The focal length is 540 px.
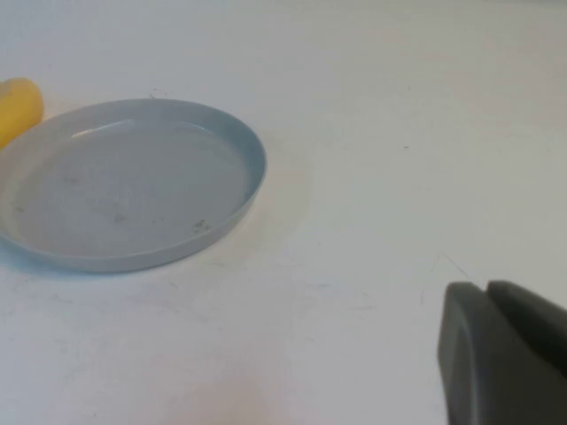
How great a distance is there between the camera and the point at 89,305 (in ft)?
1.00

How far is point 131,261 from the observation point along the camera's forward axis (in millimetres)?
313

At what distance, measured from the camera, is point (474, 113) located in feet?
1.48

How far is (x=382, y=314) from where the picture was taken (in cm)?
29.7

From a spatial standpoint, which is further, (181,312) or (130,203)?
(130,203)

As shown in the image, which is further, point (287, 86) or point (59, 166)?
point (287, 86)

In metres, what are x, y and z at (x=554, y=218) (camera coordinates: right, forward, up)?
(0.178, 0.355, 0.004)

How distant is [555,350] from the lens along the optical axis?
0.09m

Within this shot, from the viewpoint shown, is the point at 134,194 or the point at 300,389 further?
the point at 134,194

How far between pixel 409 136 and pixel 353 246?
0.14 meters

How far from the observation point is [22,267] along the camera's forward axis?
32.5 centimetres

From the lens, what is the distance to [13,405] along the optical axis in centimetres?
25.9

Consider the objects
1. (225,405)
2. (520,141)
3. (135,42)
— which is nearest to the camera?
(225,405)

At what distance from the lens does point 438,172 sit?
39.3 cm

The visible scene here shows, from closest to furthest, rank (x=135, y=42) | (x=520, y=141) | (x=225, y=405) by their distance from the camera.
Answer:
(x=225, y=405), (x=520, y=141), (x=135, y=42)

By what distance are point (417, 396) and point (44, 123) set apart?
1.072 ft

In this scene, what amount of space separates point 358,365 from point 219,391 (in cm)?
7.1

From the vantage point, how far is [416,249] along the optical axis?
1.097 feet

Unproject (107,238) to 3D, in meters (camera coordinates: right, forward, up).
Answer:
(-0.109, 0.338, -0.009)

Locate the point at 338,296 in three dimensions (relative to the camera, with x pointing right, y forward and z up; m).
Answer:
(0.033, 0.307, -0.041)

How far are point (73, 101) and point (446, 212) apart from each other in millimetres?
325

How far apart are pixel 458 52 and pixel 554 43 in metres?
0.10

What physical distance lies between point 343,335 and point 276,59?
326mm
